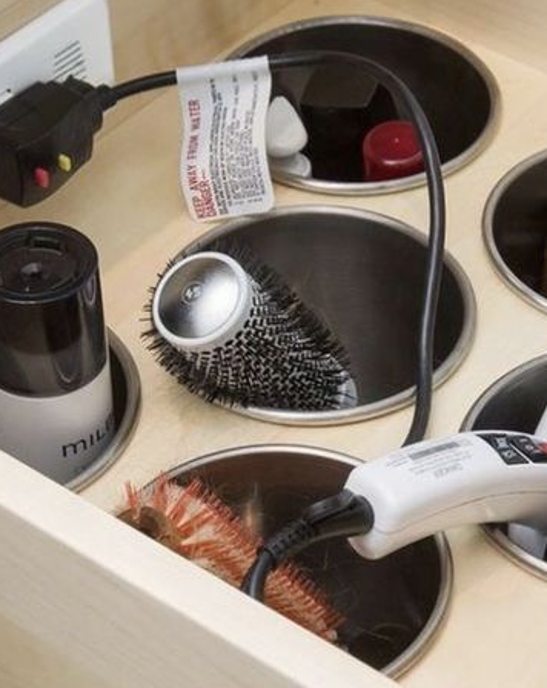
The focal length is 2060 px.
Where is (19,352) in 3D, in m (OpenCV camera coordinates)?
(-0.11, 0.00, 0.90)

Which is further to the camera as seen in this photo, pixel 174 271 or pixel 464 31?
pixel 464 31

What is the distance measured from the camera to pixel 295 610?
89 cm

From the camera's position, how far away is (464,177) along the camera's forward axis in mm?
1071

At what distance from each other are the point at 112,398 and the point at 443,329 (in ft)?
0.60

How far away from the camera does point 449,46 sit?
3.75 feet

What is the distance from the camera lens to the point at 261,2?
1162mm

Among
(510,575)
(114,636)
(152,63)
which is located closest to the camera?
(114,636)

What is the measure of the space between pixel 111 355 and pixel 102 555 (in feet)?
0.91

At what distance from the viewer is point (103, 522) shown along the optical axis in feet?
2.41

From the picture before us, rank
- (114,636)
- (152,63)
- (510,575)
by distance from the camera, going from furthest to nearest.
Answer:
(152,63) → (510,575) → (114,636)

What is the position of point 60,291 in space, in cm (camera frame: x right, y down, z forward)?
(-9, -2, 88)

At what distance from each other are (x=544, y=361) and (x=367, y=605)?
0.47 ft

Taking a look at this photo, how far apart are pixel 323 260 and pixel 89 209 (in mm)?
126

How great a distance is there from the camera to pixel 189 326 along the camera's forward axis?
946 mm

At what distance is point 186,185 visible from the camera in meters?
1.05

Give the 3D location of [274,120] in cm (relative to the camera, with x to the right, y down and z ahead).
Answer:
(0, -12, 109)

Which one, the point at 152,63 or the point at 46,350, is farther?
the point at 152,63

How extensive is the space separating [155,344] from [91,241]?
6 cm

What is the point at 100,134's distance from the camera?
1.08m

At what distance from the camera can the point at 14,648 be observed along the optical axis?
80cm

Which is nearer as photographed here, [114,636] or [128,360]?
[114,636]

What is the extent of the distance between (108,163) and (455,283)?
0.19 meters
